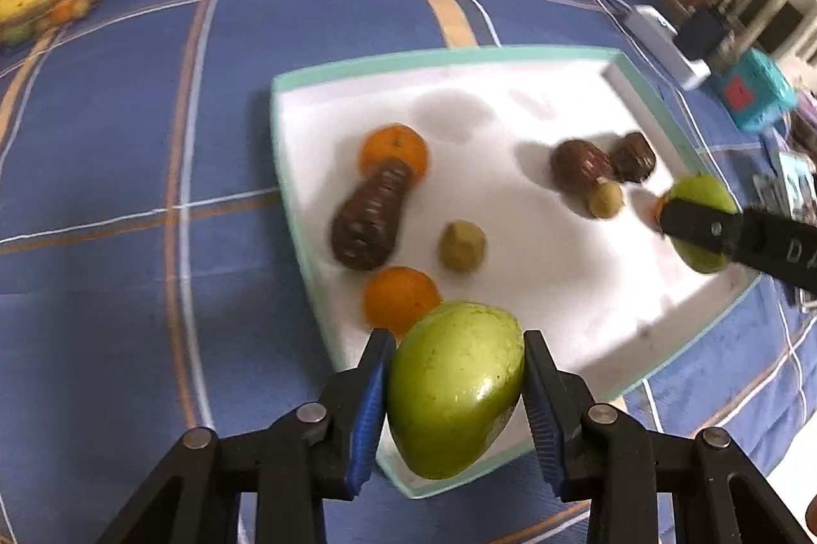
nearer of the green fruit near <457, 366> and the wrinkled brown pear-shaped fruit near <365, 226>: the green fruit
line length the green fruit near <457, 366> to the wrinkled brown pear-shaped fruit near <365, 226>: 94 millimeters
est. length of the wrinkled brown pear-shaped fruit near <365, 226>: 49 millimeters
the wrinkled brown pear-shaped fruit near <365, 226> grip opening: 28 millimeters
